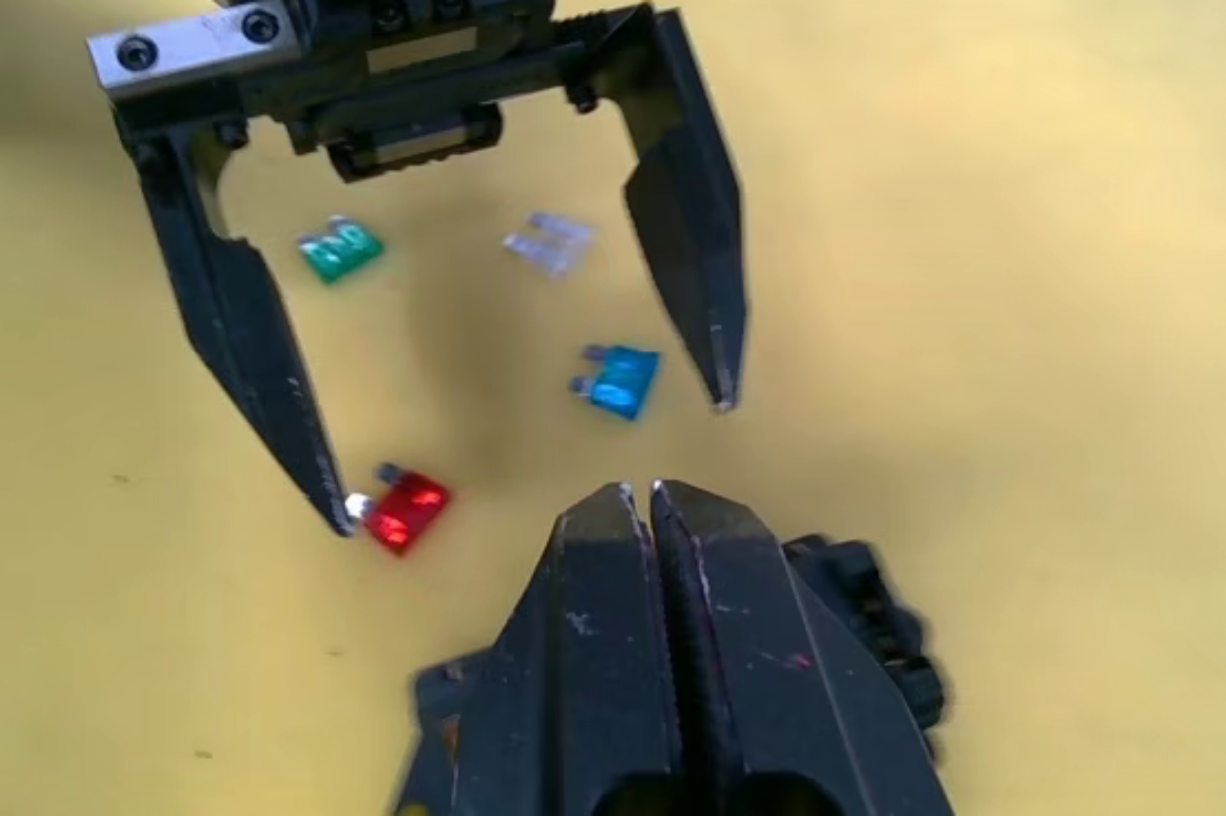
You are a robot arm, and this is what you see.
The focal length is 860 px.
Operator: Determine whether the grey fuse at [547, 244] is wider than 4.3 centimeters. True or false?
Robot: False
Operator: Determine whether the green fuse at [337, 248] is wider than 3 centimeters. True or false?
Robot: False
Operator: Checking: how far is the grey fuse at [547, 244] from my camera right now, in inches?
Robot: 9.3 inches
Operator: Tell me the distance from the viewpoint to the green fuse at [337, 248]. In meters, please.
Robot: 0.227 meters
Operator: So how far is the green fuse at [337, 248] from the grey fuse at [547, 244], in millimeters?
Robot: 56 millimeters
